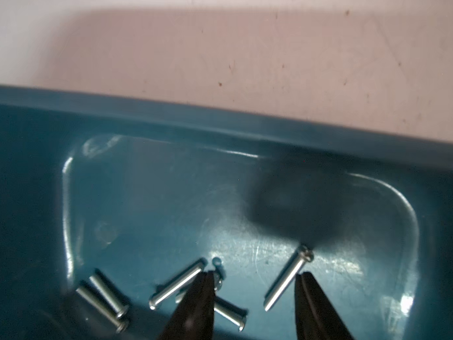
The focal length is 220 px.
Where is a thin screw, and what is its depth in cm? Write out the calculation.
Location: (303, 256)
Edges: (263, 305), (309, 248)
Span in pixels = sqrt((309 - 263)^2 + (305 - 248)^2) = 73 px
Real span: about 4.4 cm
Depth = focal length * real span / span in pixels = 220 * 4.4 / 73 = 13.3 cm
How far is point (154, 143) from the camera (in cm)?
13.1
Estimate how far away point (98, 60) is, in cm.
13.3
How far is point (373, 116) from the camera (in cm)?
11.0
